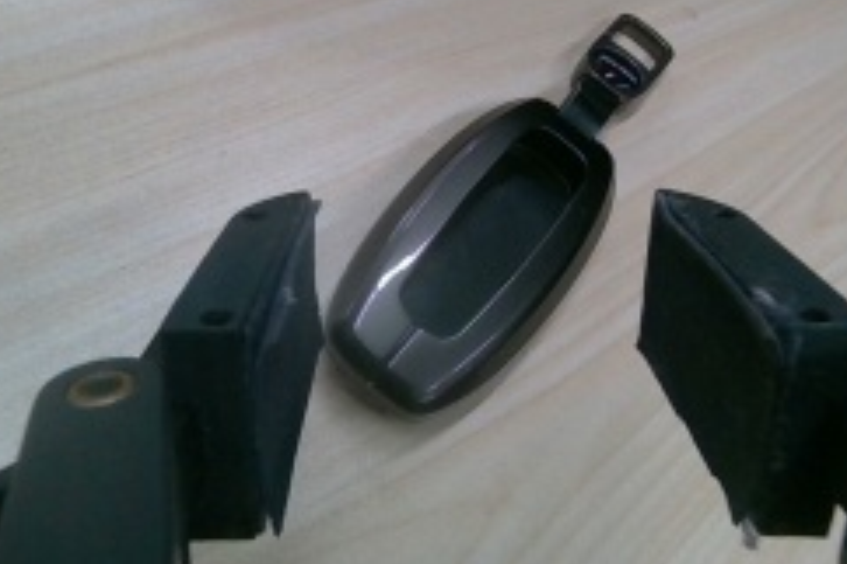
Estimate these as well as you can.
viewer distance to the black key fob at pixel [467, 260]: 6 inches
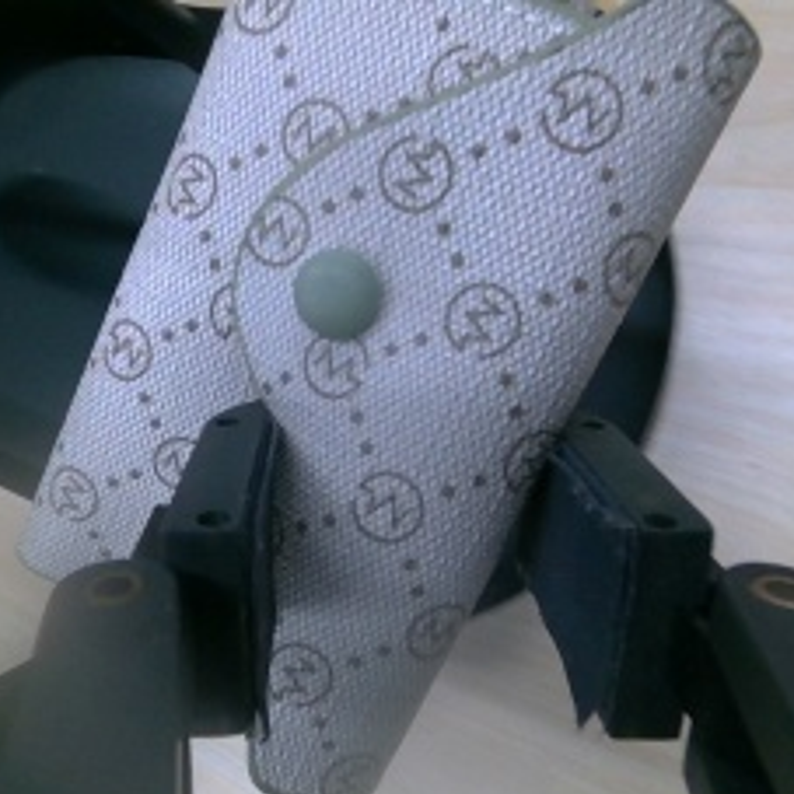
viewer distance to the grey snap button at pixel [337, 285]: 4 inches
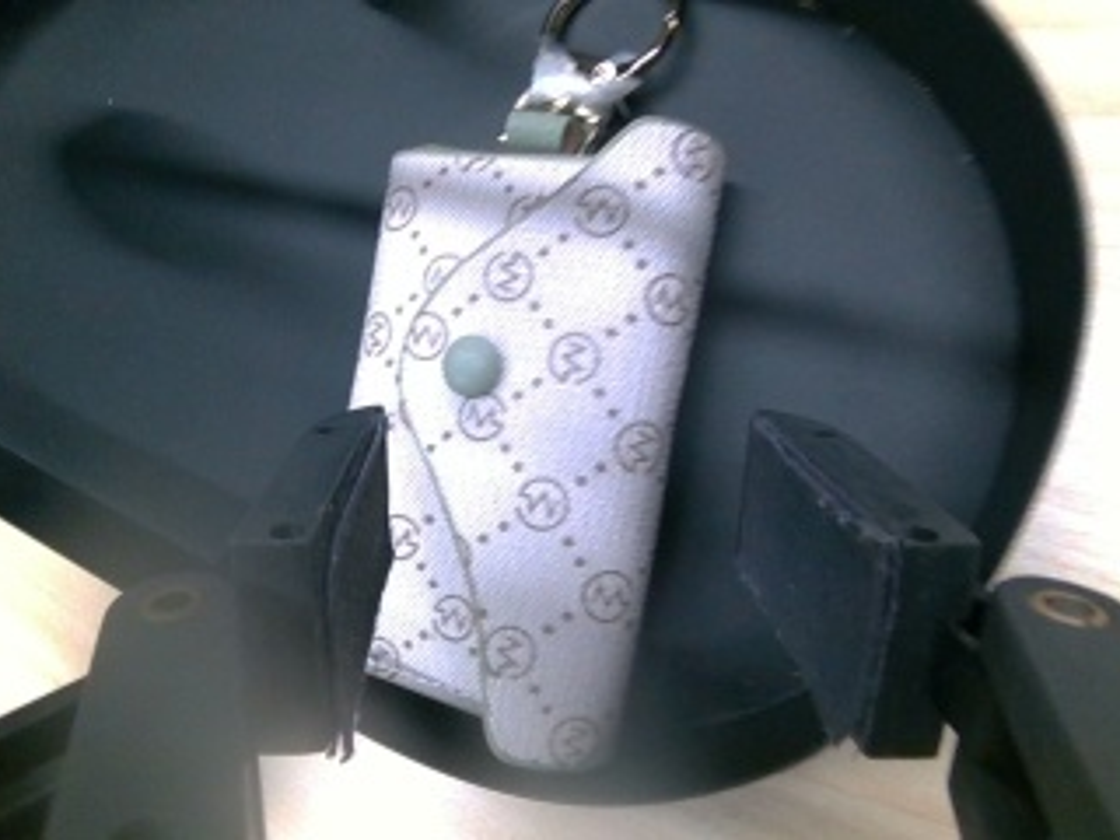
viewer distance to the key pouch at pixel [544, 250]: 5 inches
